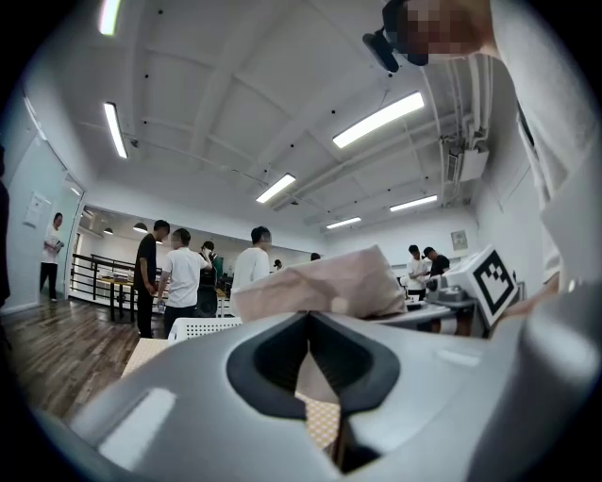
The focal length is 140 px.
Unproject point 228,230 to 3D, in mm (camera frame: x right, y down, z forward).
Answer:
(-1957, -279, 3627)

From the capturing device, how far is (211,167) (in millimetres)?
3060

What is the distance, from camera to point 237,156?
9.250 ft

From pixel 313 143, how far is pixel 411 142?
1772 mm

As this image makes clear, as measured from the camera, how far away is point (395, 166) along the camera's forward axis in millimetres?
2593

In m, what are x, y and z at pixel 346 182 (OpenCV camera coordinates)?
(1.152, -1.481, 3.346)

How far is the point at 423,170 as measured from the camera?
8.128 feet

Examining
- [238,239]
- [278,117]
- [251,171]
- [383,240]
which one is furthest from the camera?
[383,240]

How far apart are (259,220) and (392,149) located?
3.84 meters

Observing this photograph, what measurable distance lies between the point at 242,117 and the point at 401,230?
5267 millimetres

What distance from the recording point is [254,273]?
1274 millimetres

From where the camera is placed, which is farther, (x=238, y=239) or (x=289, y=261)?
(x=289, y=261)

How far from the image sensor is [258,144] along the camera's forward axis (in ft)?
8.39

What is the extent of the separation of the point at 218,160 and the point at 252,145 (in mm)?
1020

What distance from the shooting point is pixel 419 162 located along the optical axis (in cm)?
233.1

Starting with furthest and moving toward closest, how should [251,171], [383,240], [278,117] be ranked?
[383,240]
[251,171]
[278,117]

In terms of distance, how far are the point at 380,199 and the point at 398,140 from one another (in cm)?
206.8

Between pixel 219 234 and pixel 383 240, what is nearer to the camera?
pixel 219 234

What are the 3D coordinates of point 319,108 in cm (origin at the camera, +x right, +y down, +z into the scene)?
(28.3, -210.8, 176.8)

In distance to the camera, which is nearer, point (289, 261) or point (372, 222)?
point (372, 222)

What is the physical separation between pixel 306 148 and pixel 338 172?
0.92 m

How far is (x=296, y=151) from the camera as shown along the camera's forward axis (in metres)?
2.66

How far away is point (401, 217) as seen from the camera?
423.0 centimetres
